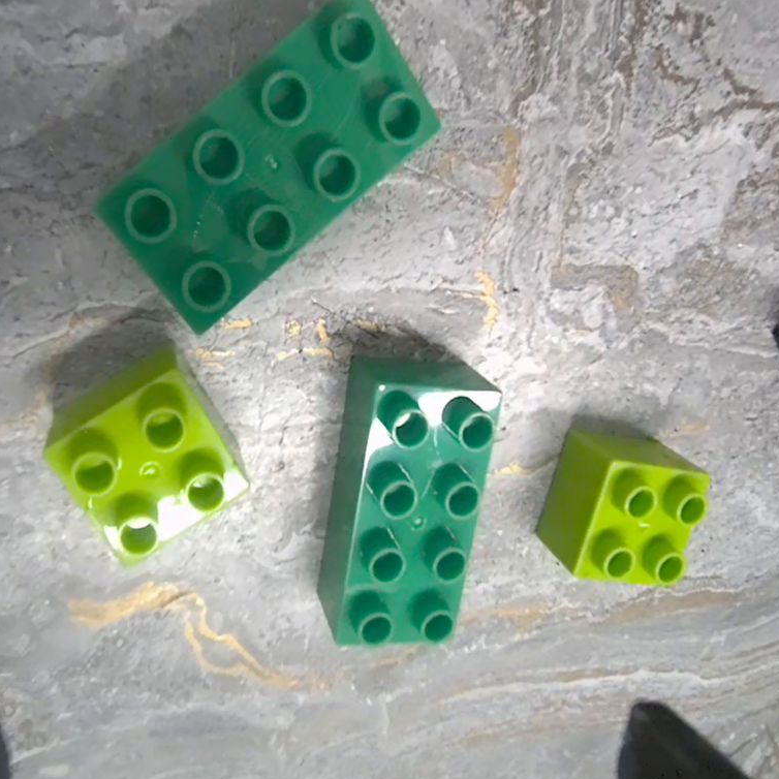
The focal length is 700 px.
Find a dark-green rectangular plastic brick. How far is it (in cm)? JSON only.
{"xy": [324, 114], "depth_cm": 12.9}
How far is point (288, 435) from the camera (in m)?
0.169
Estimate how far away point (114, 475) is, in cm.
13.6
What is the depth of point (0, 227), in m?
0.140
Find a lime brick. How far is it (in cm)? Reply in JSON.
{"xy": [138, 449], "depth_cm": 13.9}
